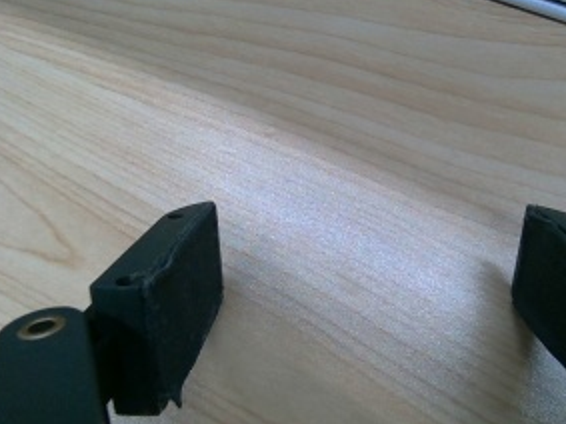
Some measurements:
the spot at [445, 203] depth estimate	4 inches
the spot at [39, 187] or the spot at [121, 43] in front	the spot at [39, 187]
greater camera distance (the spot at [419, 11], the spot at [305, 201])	the spot at [419, 11]
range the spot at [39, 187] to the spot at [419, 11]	5 inches
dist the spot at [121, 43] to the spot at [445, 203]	5 inches
